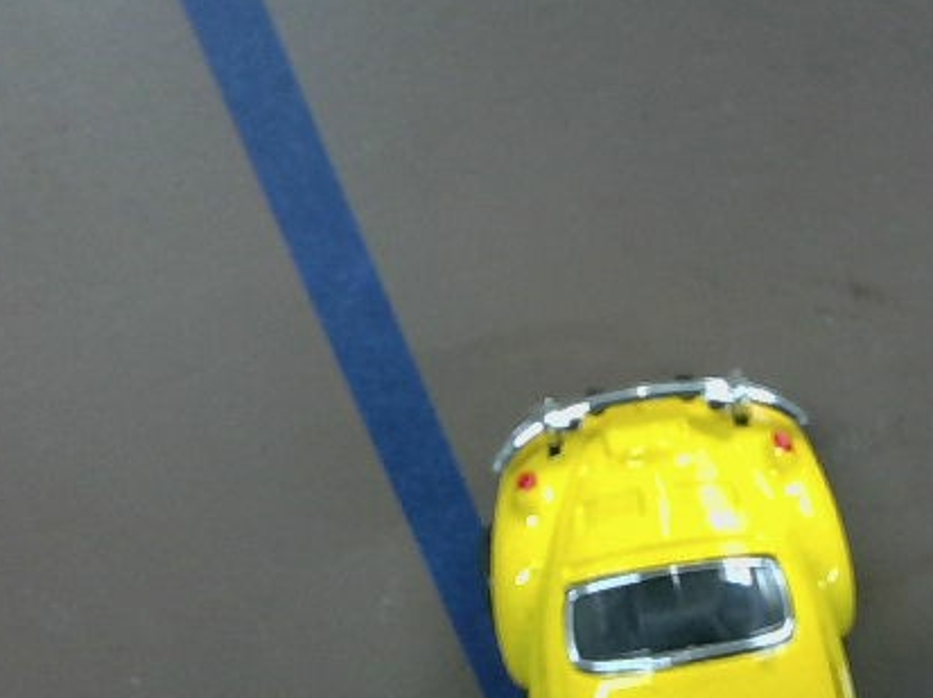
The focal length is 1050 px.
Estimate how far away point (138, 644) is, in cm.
15.9
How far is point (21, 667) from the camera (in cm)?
16.0
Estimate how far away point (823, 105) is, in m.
0.14
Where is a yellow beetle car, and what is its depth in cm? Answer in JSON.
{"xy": [672, 579], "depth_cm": 13.0}
